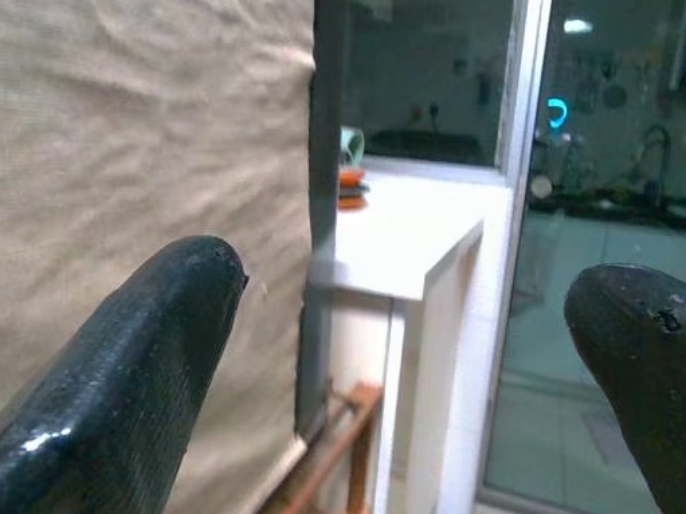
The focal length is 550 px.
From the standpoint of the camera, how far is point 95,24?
24.0cm

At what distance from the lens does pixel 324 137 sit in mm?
475

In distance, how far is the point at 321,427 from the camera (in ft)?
1.939

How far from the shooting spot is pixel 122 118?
0.858 feet

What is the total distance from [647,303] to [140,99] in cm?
25.5

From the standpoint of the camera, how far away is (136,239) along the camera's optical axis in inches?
11.01

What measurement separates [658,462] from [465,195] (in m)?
1.007

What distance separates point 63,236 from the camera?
0.241m

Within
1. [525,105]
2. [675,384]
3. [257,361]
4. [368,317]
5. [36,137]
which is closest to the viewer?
[675,384]

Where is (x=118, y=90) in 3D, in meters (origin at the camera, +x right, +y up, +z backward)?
(-0.106, 0.079, -0.257)

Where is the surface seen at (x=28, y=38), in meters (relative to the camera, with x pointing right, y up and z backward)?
(-0.125, 0.087, -0.215)

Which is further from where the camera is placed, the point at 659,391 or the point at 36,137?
the point at 36,137

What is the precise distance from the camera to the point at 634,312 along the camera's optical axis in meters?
0.080

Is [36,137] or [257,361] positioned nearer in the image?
[36,137]

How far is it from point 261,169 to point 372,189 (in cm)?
75.6

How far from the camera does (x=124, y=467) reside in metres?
0.064

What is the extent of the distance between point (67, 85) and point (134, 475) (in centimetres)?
21.5

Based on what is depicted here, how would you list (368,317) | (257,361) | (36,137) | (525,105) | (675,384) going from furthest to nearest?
1. (525,105)
2. (368,317)
3. (257,361)
4. (36,137)
5. (675,384)

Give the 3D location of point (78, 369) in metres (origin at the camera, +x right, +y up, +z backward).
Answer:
(-0.030, -0.012, -0.062)

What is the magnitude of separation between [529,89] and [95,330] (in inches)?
40.92

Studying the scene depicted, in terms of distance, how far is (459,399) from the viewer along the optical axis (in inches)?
43.84

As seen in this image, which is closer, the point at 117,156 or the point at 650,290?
the point at 650,290

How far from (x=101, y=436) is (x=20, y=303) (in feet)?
0.656
